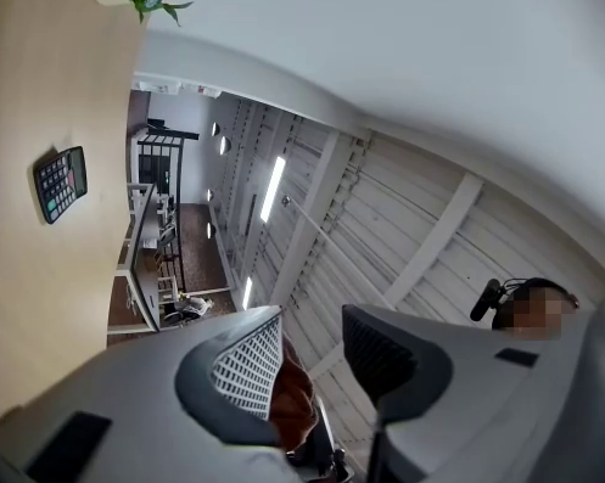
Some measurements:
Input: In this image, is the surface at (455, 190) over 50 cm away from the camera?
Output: Yes
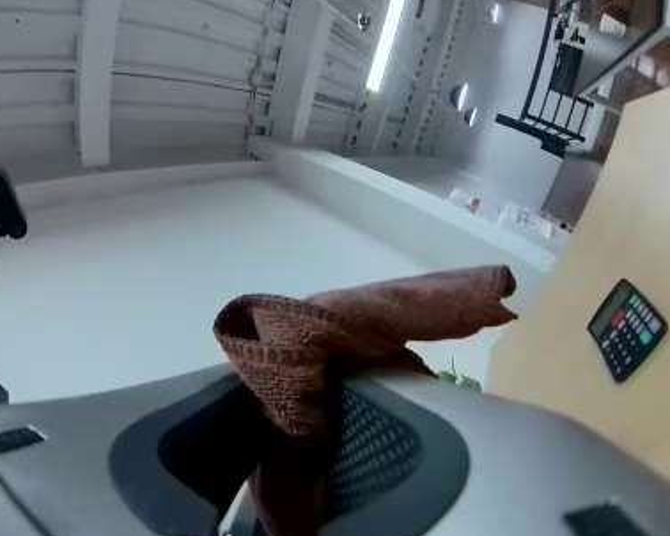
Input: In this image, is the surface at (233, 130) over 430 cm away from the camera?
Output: No
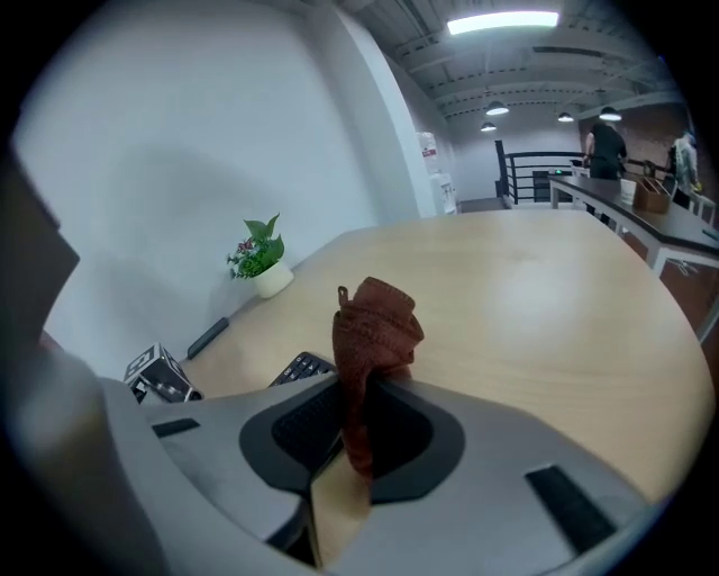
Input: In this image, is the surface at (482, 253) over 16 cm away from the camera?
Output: Yes
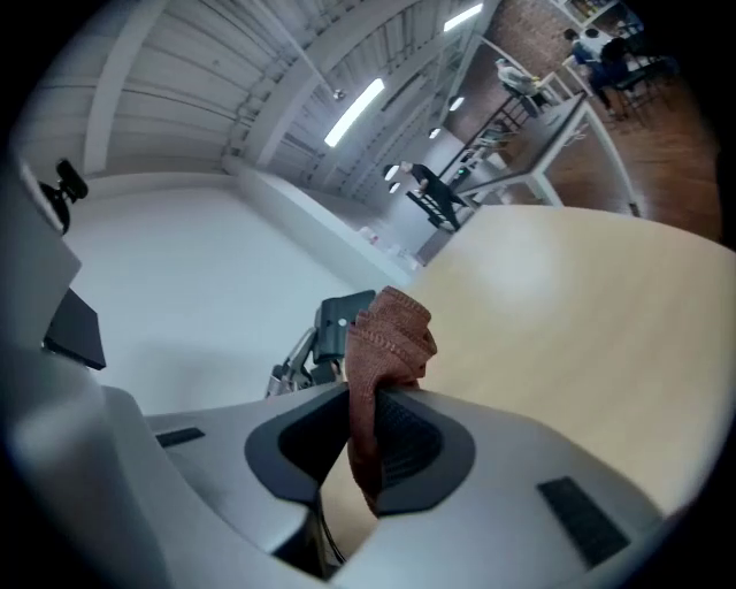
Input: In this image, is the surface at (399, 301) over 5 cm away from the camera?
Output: Yes
